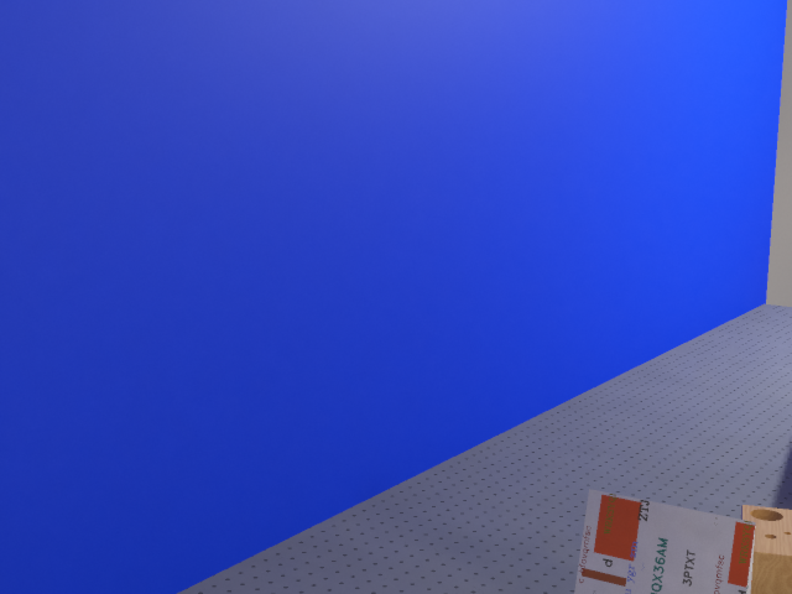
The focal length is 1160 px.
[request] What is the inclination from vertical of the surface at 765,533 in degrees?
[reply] 87
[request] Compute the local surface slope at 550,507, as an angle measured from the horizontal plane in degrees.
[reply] 0
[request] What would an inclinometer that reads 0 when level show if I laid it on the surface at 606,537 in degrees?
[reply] 75
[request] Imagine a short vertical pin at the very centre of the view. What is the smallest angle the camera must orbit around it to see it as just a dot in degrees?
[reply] 80
